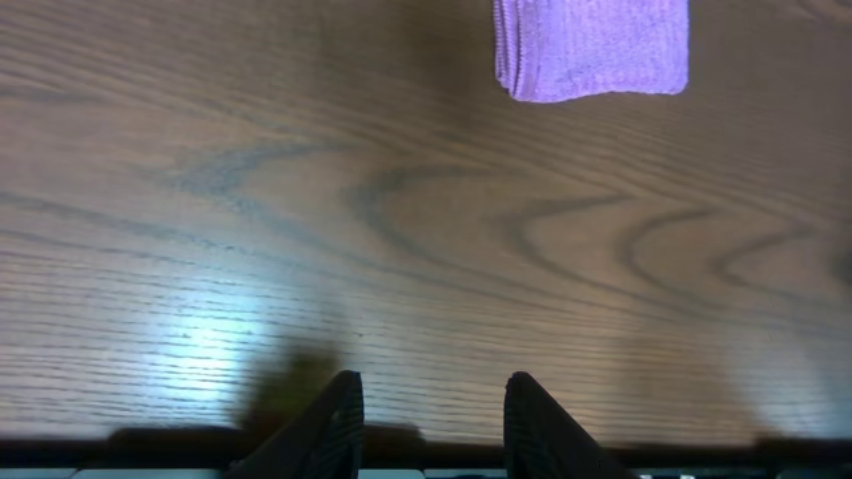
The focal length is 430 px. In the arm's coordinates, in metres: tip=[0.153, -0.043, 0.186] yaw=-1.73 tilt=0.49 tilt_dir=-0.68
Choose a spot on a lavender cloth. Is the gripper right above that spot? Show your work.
Lavender cloth: at (581, 47)
Where the gripper would land: (350, 280)
Gap right in the picture: about 0.156 m
Gap up in the picture: about 0.162 m
Picture right, in the arm's axes = (cos(yaw), sin(yaw)) = (cos(-1.73), sin(-1.73)) = (-0.159, -0.987)
Picture up, in the arm's axes = (-sin(yaw), cos(yaw)) = (0.987, -0.159)
Move = gap right * picture right + gap up * picture up = 0.156 * (-0.159, -0.987) + 0.162 * (0.987, -0.159) = (0.135, -0.180) m
Target = tip + move = (0.153, -0.043) + (0.135, -0.180) = (0.288, -0.223) m
Length of the move = sqrt(0.135^2 + (-0.180)^2) = 0.225 m
Lined up (within 0.02 m)? 0.225 >= 0.02, so no
